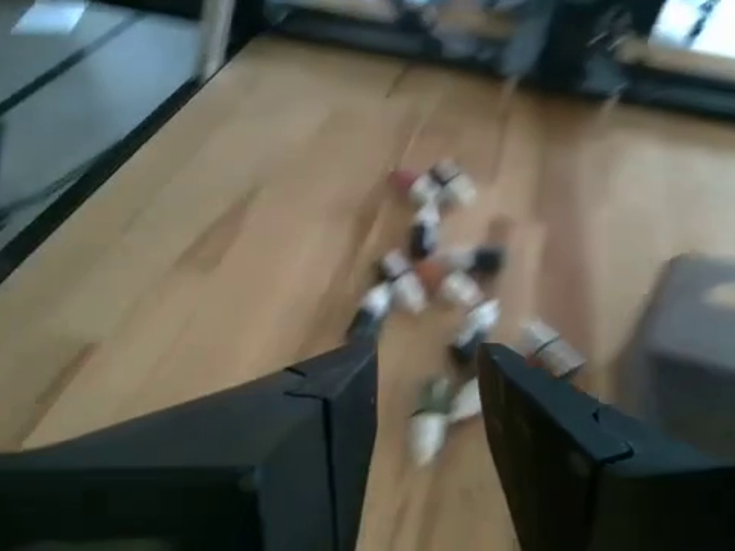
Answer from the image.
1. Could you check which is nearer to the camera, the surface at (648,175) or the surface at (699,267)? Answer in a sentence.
Between the surface at (699,267) and the surface at (648,175), the nearer to the camera turns out to be the surface at (699,267).
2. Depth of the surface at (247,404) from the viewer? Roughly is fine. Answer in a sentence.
The distance between the lens and the surface at (247,404) is 7 cm.
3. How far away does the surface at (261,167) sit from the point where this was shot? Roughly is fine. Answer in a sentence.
Seen from the camera, the surface at (261,167) lies at a depth of 44 cm.
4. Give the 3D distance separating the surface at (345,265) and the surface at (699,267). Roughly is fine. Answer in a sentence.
A straight line from the surface at (345,265) to the surface at (699,267) would be 22 cm long.
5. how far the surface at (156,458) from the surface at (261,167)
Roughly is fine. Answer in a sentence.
The real-world distance between the surface at (156,458) and the surface at (261,167) is approximately 41 cm.
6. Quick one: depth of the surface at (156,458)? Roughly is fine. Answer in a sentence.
The estimated depth of the surface at (156,458) from the camera is 5 cm.
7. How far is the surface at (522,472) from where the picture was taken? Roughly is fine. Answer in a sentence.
From the lens, the surface at (522,472) is about 8 cm away.
